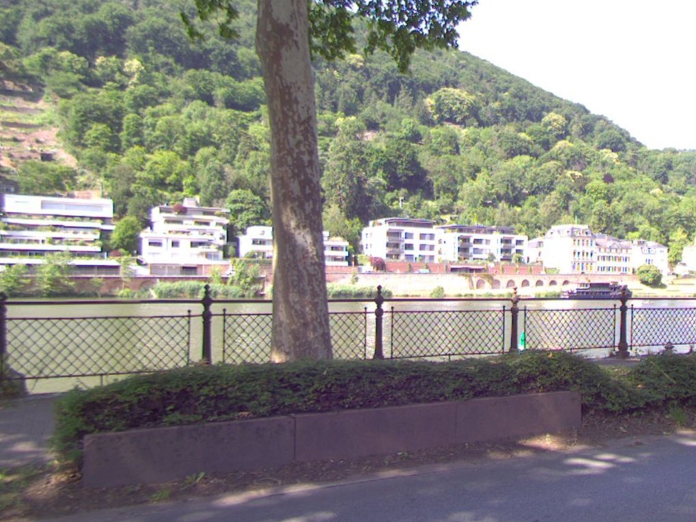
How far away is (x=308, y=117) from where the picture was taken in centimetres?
772

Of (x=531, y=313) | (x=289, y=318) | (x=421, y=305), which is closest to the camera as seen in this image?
(x=289, y=318)

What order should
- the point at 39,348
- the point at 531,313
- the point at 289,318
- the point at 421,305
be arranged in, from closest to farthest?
1. the point at 289,318
2. the point at 39,348
3. the point at 421,305
4. the point at 531,313

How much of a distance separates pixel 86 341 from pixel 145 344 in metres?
0.68

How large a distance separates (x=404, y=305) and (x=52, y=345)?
475cm

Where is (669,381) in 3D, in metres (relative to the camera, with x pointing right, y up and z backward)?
(3.63, -1.32, -7.14)

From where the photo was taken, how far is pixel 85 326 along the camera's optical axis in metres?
9.14

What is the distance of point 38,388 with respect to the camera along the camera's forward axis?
891 cm

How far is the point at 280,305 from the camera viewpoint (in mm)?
7585

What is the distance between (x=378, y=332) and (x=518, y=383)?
3978mm

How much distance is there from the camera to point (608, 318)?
1189 centimetres

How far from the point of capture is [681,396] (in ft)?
24.0

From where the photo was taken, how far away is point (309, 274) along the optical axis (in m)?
7.64

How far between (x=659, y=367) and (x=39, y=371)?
7.42m

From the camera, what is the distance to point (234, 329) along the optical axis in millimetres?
9729

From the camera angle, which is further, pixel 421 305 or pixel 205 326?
pixel 421 305

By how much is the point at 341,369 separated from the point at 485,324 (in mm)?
5613

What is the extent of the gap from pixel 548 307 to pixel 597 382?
4.79m

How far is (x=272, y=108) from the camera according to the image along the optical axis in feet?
24.7

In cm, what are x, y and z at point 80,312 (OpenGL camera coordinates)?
(-323, -61, -899)

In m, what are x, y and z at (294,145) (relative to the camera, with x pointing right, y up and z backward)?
(-0.56, 1.22, -7.62)

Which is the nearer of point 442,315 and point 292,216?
point 292,216

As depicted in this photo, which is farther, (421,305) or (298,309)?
(421,305)
